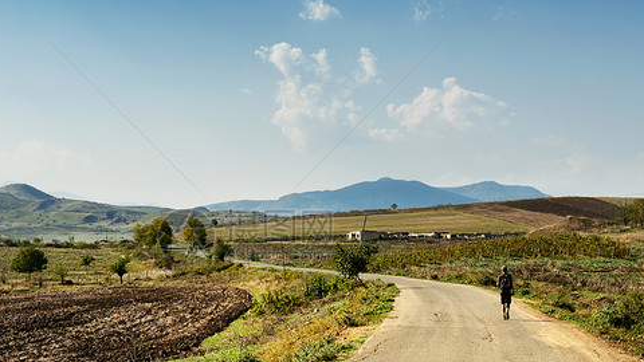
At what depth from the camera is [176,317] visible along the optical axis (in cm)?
3182

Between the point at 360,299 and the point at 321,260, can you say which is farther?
the point at 321,260

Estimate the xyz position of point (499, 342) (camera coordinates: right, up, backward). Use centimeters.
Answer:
(534, -506, -1604)

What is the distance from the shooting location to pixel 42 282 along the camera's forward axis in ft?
190

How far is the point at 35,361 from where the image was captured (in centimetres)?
2031

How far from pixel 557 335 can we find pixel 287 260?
177 feet

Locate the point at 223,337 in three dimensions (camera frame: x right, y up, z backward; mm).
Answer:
(-5270, -8342, -25535)

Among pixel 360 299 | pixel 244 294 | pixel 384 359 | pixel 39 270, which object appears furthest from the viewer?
pixel 39 270

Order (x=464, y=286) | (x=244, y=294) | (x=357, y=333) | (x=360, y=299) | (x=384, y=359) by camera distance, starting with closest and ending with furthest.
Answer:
(x=384, y=359)
(x=357, y=333)
(x=360, y=299)
(x=464, y=286)
(x=244, y=294)

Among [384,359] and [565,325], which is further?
[565,325]

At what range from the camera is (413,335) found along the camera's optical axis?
55.6 ft

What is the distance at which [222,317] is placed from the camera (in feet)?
103

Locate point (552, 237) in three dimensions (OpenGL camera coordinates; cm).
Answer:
(2592, -705, -6253)

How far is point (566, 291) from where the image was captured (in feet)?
85.6

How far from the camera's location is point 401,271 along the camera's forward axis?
48362 mm

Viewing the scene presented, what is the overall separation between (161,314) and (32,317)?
9898 millimetres

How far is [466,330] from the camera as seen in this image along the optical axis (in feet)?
58.9

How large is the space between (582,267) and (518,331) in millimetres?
29157

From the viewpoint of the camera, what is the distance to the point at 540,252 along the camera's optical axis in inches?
2200

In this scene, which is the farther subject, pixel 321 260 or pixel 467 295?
pixel 321 260

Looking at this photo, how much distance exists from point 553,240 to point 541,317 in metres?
41.9

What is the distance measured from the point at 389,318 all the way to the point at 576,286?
1426cm

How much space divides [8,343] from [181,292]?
70.9ft
